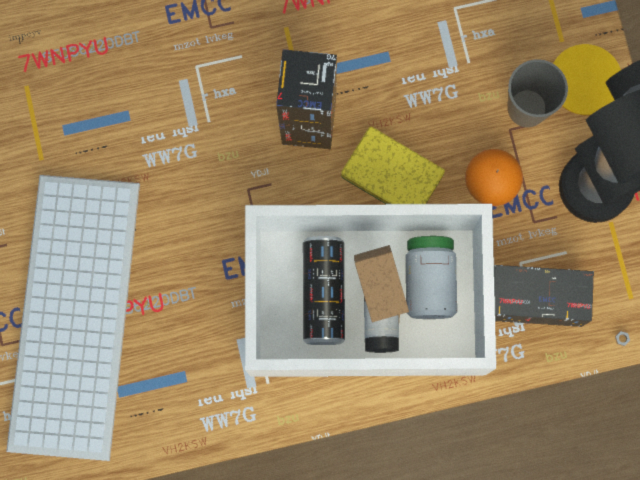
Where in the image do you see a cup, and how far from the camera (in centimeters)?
(535, 92), 189.1 centimeters

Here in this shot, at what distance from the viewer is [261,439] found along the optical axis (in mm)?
1825

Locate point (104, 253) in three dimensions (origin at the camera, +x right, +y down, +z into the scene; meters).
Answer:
(-0.277, 0.017, 1.847)

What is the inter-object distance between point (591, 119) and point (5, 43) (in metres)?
0.809

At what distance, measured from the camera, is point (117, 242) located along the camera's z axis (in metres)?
1.850

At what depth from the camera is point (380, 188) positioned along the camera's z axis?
1.849 m

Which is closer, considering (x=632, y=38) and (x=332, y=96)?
(x=332, y=96)

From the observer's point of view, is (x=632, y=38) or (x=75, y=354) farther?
(x=632, y=38)

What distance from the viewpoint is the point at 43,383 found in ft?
5.975

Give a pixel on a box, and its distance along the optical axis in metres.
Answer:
(380, 283), 1.707 metres

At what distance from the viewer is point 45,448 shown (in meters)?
1.811

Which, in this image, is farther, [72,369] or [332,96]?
[72,369]

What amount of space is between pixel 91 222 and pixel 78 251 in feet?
0.135

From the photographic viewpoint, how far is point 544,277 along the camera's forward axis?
178.0cm

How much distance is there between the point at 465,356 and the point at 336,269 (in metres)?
0.202

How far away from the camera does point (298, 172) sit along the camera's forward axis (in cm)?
188.0

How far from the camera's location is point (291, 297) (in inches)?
72.86

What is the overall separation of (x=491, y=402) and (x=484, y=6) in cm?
106.1

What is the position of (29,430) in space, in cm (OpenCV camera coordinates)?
(-36.7, 24.1, 181.5)
